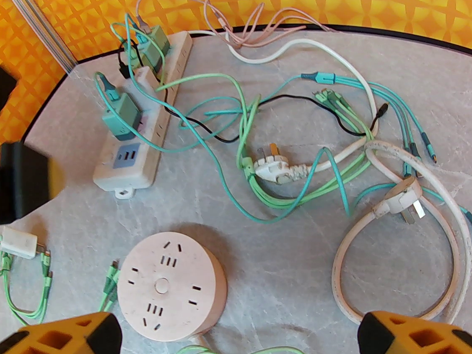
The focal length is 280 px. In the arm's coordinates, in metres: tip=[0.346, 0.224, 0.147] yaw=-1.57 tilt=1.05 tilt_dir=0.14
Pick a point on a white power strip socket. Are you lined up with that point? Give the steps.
White power strip socket: at (129, 165)
Where the gripper would land, going straight down: (276, 330)
Offset right in the picture ~ -0.149 m
Offset up in the picture ~ 0.174 m
Picture right, in the arm's axes = (cos(yaw), sin(yaw)) = (cos(-1.57), sin(-1.57)) = (0.001, -1.000)
Picture up, in the arm's axes = (-sin(yaw), cos(yaw)) = (1.000, 0.001)
Move = offset right * picture right + offset up * picture up = -0.149 * (0.001, -1.000) + 0.174 * (1.000, 0.001) = (0.174, 0.149) m
Goal = tip + move = (0.346, 0.224) + (0.174, 0.149) = (0.520, 0.373) m
Length of the move = sqrt(0.174**2 + 0.149**2) = 0.229 m
Lined up (within 0.02 m)? 0.229 >= 0.02, so no
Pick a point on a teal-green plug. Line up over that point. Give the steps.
Teal-green plug: at (123, 115)
Where the gripper would land, going straight down: (276, 330)
Offset right in the picture ~ -0.149 m
Offset up in the picture ~ 0.222 m
Picture right, in the arm's axes = (cos(yaw), sin(yaw)) = (cos(-1.57), sin(-1.57)) = (0.001, -1.000)
Picture up, in the arm's axes = (-sin(yaw), cos(yaw)) = (1.000, 0.001)
Move = offset right * picture right + offset up * picture up = -0.149 * (0.001, -1.000) + 0.222 * (1.000, 0.001) = (0.222, 0.149) m
Goal = tip + move = (0.346, 0.224) + (0.222, 0.149) = (0.568, 0.373) m
Length of the move = sqrt(0.222**2 + 0.149**2) = 0.267 m
Already lined up (within 0.02 m)? 0.267 >= 0.02, so no
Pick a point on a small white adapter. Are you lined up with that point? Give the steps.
Small white adapter: at (18, 243)
Where the gripper would land, going straight down: (276, 330)
Offset right in the picture ~ -0.344 m
Offset up in the picture ~ 0.084 m
Picture right, in the arm's axes = (cos(yaw), sin(yaw)) = (cos(-1.57), sin(-1.57)) = (0.001, -1.000)
Picture up, in the arm's axes = (-sin(yaw), cos(yaw)) = (1.000, 0.001)
Move = offset right * picture right + offset up * picture up = -0.344 * (0.001, -1.000) + 0.084 * (1.000, 0.001) = (0.084, 0.344) m
Goal = tip + move = (0.346, 0.224) + (0.084, 0.344) = (0.430, 0.568) m
Length of the move = sqrt(0.084**2 + 0.344**2) = 0.354 m
Lined up (within 0.02 m)? 0.354 >= 0.02, so no
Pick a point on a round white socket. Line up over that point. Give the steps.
Round white socket: at (171, 285)
Where the gripper would land, going straight down: (276, 330)
Offset right in the picture ~ -0.084 m
Offset up in the picture ~ 0.040 m
Picture right, in the arm's axes = (cos(yaw), sin(yaw)) = (cos(-1.57), sin(-1.57)) = (0.001, -1.000)
Picture up, in the arm's axes = (-sin(yaw), cos(yaw)) = (1.000, 0.001)
Move = offset right * picture right + offset up * picture up = -0.084 * (0.001, -1.000) + 0.040 * (1.000, 0.001) = (0.040, 0.084) m
Goal = tip + move = (0.346, 0.224) + (0.040, 0.084) = (0.386, 0.308) m
Length of the move = sqrt(0.040**2 + 0.084**2) = 0.093 m
Already lined up (within 0.02 m)? 0.093 >= 0.02, so no
